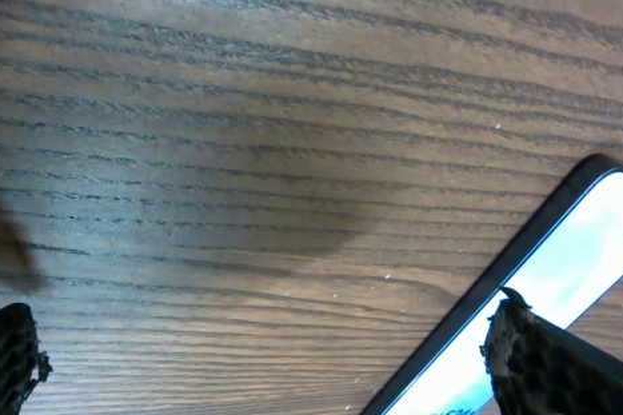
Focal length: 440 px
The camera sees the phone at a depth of 155 millimetres.
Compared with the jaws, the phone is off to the right.
